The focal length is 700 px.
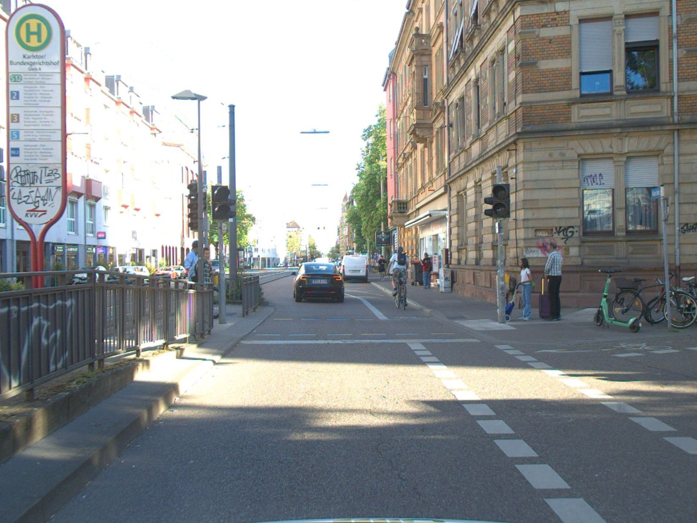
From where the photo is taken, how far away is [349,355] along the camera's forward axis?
35.4ft

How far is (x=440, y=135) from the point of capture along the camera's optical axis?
3426 centimetres

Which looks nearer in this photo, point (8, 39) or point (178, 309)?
point (8, 39)

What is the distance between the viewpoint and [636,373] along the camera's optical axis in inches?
343

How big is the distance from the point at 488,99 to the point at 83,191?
1538 inches

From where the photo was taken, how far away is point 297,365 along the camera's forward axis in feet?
31.9

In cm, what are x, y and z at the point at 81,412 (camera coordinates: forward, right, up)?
(597, -226, -122)

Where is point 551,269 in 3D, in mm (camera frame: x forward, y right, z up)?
(16396, 4732, -188)

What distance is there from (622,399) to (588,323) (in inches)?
320

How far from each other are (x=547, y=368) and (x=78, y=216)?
50.9 m

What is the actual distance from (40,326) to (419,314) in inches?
592

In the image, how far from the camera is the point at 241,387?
26.8 ft

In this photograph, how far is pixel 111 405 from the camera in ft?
21.1

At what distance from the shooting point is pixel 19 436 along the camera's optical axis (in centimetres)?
475

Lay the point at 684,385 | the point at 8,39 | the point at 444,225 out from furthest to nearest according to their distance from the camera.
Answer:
the point at 444,225 → the point at 684,385 → the point at 8,39

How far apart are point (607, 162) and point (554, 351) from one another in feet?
32.1

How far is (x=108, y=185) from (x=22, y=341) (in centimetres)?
6028

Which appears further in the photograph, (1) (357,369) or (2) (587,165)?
(2) (587,165)

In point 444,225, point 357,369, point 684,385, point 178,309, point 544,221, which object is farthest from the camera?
point 444,225

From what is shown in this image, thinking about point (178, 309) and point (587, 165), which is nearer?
point (178, 309)

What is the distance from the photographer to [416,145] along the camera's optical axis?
43327mm

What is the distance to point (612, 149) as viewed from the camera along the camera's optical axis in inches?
760

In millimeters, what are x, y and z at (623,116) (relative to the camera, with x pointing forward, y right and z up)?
(18613, 7301, 3662)
